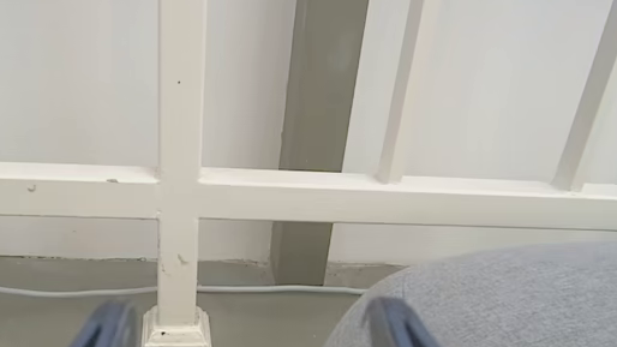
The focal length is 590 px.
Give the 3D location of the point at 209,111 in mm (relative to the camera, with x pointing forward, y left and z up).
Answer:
(811, 136, 84)

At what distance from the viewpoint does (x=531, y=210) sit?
622 mm

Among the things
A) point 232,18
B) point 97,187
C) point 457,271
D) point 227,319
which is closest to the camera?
point 457,271

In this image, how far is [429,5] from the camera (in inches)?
21.47

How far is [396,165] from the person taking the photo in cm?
58.7

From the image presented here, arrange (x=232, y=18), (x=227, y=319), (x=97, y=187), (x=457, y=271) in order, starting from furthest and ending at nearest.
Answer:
(x=232, y=18) → (x=227, y=319) → (x=97, y=187) → (x=457, y=271)

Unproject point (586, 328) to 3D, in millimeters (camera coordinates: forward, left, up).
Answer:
(227, -104, -59)

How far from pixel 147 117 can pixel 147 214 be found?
0.859ft

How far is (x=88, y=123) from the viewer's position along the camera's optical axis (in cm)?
75.6

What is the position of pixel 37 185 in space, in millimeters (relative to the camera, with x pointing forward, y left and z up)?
(507, 244, -9)

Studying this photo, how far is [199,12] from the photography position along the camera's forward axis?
1.632 ft

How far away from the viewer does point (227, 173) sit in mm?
566

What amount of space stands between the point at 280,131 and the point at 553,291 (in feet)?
2.03

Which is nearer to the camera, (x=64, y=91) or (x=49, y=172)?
(x=49, y=172)

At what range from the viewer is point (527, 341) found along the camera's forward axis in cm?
22.6

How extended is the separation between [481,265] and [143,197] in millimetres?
343

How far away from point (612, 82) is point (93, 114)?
582mm

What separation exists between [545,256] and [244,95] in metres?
0.58

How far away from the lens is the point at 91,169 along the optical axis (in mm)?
541

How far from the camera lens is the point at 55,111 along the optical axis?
742 millimetres

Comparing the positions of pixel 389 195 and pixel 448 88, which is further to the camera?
pixel 448 88

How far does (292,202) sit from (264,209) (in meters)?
0.03
